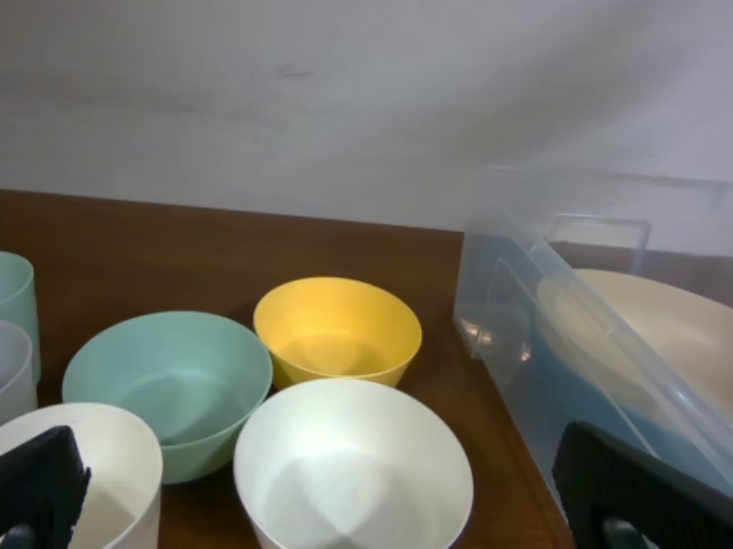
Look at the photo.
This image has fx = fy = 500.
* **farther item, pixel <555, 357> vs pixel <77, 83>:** Pixel <77, 83>
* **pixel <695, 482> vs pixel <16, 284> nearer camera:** Pixel <695, 482>
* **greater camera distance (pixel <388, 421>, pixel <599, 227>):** Pixel <599, 227>
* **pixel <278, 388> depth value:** 13 inches
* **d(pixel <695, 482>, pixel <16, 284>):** 14 inches
